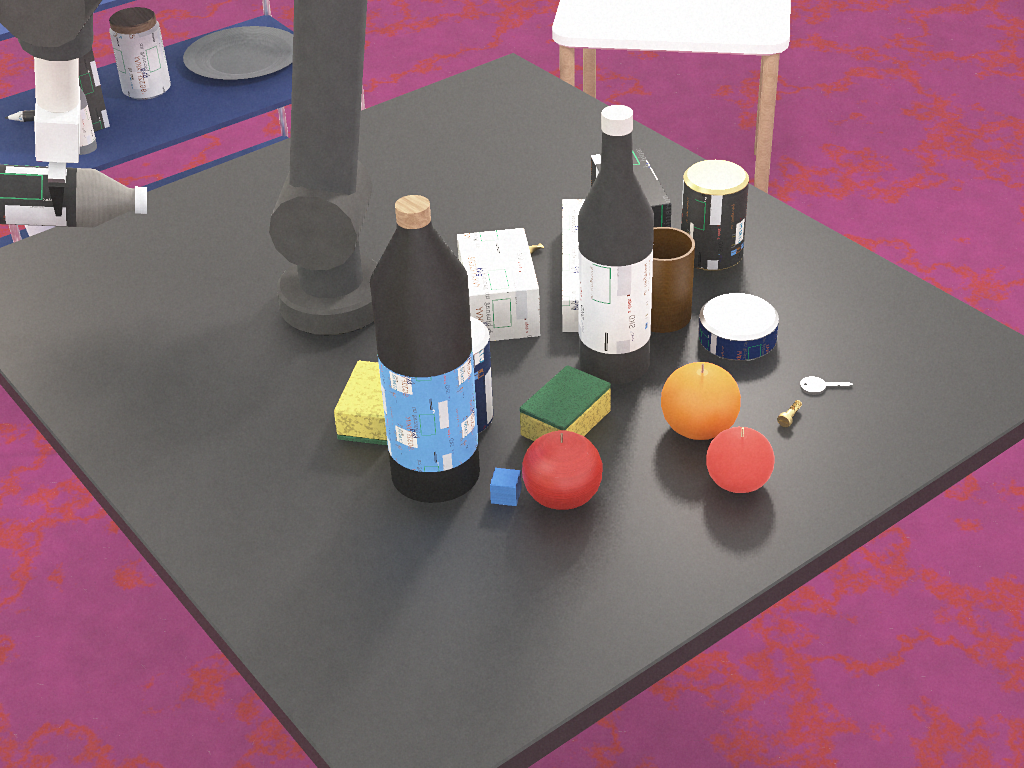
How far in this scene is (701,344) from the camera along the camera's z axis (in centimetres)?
163.1

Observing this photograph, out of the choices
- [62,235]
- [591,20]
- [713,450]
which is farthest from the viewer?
[591,20]

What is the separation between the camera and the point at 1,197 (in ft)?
5.27

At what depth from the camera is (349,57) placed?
4.873 ft

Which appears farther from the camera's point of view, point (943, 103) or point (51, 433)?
point (943, 103)

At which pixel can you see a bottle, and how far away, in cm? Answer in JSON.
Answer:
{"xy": [79, 197], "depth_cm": 162.7}

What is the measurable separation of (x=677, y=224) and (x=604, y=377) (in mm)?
322

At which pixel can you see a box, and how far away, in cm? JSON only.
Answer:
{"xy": [501, 282], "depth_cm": 162.2}

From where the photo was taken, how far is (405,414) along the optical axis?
1384 mm

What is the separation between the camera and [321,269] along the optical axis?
1.62 metres

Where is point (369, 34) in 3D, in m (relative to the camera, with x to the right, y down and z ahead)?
(-0.366, -0.898, 3.840)

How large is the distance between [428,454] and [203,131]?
3.923 feet

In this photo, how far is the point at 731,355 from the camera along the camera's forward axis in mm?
1597

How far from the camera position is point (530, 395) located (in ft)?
5.16

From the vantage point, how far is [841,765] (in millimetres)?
2029

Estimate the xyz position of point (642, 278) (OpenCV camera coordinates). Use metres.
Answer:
(0.132, -0.107, 1.510)

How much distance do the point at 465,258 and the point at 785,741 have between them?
0.86 meters

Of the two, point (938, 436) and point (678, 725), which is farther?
point (678, 725)

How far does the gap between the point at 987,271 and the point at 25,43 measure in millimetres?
2023
